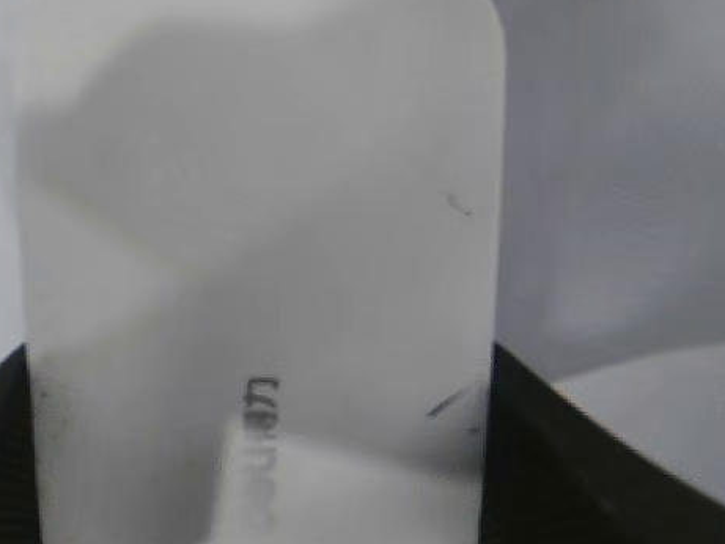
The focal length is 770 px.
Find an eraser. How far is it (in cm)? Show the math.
Location: (261, 194)
Edges: (25, 284), (496, 284)
Size in the image = 496 - 25 = 471 px
True size ≈ 5.9 cm
Distance from the camera = focal length · true size / size in the image = 770 · 5.9 / 471 = 9.6 cm
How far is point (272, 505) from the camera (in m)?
0.10
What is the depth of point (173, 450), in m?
0.10
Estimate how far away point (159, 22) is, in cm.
9.2
